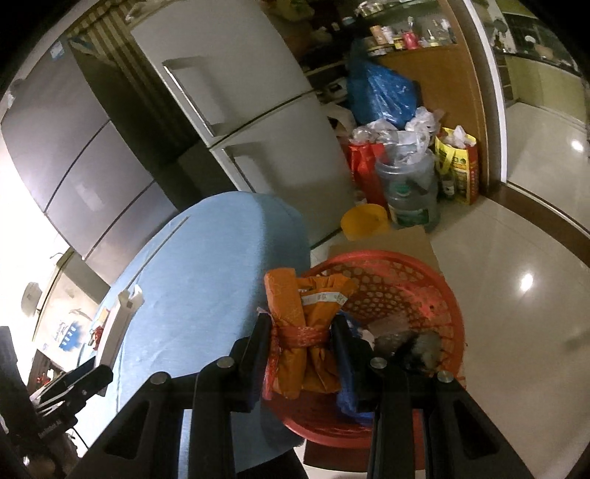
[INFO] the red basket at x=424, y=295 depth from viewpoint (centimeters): 24.5
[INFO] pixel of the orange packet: x=305, y=332
